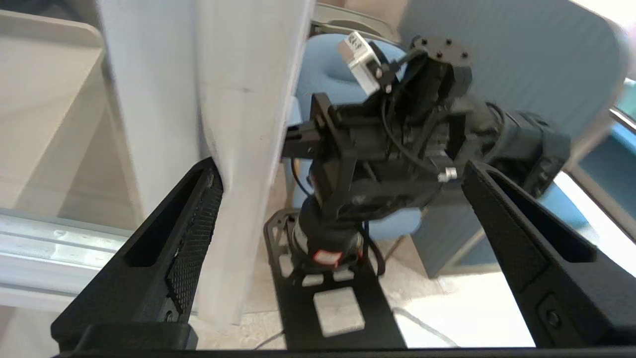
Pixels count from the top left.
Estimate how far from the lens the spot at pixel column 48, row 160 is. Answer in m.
About 0.428m from the camera.
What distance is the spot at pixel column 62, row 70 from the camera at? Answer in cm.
I'd estimate 49.2cm.
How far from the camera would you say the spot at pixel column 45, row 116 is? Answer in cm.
The camera is 43.0cm from the spot at pixel column 45, row 116.
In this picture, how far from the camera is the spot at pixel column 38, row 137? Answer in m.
The spot at pixel column 38, row 137 sits about 0.404m away.
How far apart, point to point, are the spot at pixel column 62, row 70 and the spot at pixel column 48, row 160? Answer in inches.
About 6.3in, straight-line.
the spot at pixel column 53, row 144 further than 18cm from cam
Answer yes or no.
Yes
